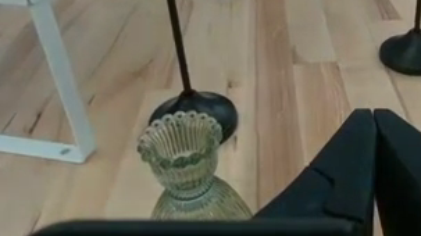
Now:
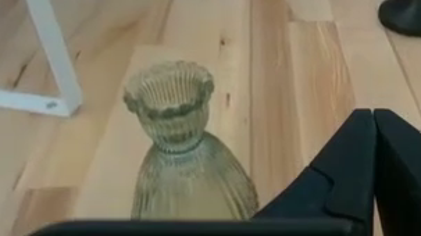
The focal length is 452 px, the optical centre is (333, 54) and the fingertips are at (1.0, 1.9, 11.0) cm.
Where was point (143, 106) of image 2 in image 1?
[156, 155]
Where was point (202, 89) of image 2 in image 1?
[210, 138]
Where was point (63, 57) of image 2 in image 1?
[77, 104]
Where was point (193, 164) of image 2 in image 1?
[203, 209]
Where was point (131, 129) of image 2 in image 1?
[142, 174]
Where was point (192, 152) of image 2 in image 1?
[202, 197]
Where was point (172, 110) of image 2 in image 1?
[183, 159]
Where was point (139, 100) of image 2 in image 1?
[152, 150]
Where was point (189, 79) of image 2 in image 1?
[199, 129]
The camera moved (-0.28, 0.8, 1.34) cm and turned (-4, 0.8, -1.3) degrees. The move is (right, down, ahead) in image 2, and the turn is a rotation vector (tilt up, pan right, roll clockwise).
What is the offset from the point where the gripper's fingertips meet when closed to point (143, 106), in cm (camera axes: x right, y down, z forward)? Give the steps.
Match in image 1: (156, 155)
Lens distortion: small, but the parallax is too slight for a reliable depth
Depth: about 19.5 cm
Right of the camera = (x - centre x) * depth / focal length = (143 - 333) * 19.5 / 452 = -8.2 cm
Down from the camera = (y - centre y) * depth / focal length = (106 - 54) * 19.5 / 452 = 2.2 cm
From the fingertips = (right, down, depth) - fingertips = (-8.2, 2.2, 19.5) - (1.0, 1.9, 11.0) = (-9.2, 0.3, 8.5) cm
Between the fingers? no
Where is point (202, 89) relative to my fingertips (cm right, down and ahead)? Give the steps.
Match in image 1: (210, 138)
Lens distortion: small
Corrected for the turn = (210, 138) rotated by (4, -0.8, 1.3) degrees = (203, 103)
Parallax in y = 103 - 89 = 14 px
Pixels from centre = 103 - 54 = 49 px
Depth = (focal length * move down - pixels from centre * move ahead) / parallax = (452 * 0.8 - 49 * 1.34) / 14 = (361.6 - 65.66) / 14 = 295.94 / 14 = 21.1 cm
Right of the camera = (x - centre x) * depth / focal length = (202 - 333) * 21.1 / 452 = -6.1 cm
Down from the camera = (y - centre y) * depth / focal length = (89 - 54) * 21.1 / 452 = 1.6 cm
From the fingertips = (right, down, depth) - fingertips = (-6.1, 1.6, 21.1) - (1.0, 1.9, 11.0) = (-7.1, -0.3, 10.1) cm
Between the fingers? no
